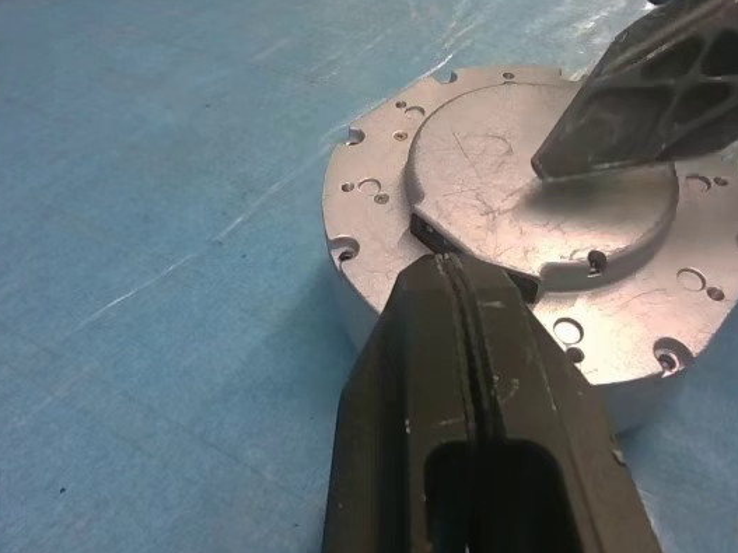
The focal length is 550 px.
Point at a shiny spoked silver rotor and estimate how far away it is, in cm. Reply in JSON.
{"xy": [632, 262], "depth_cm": 10.5}
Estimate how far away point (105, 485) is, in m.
0.11
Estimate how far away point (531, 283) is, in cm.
10.2
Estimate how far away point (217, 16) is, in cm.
29.4
